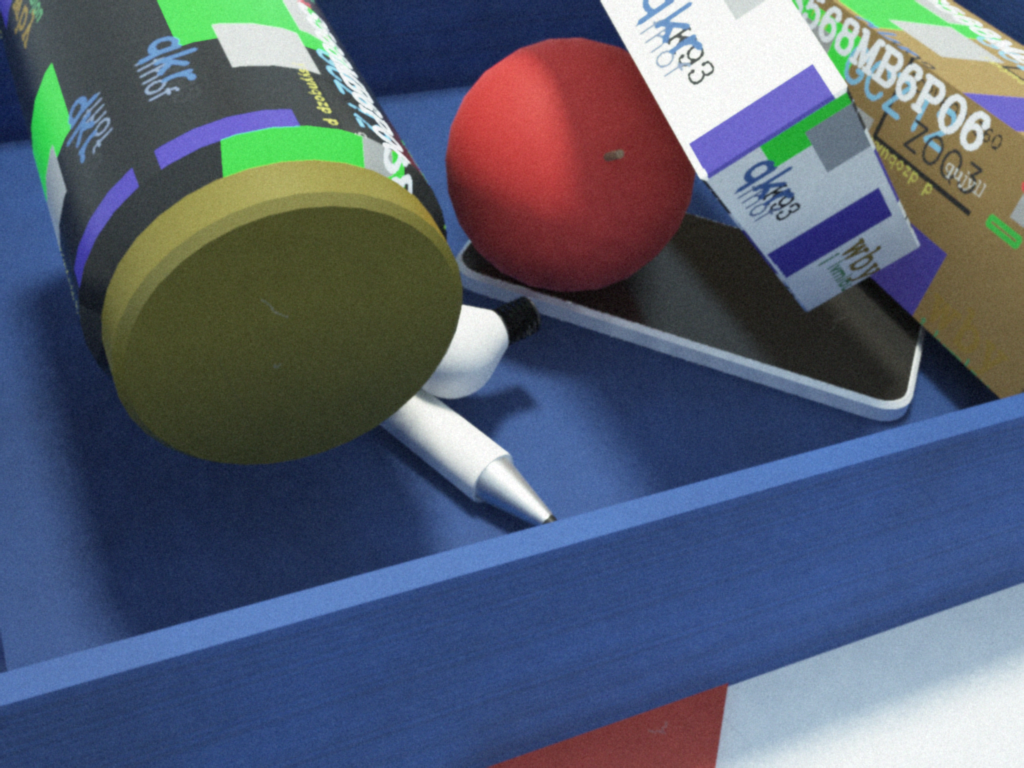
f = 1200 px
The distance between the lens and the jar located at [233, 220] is 0.228 m.
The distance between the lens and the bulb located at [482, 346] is 0.329 m.
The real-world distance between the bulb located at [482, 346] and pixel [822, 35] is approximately 0.181 m.
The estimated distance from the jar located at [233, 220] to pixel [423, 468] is 0.125 m.
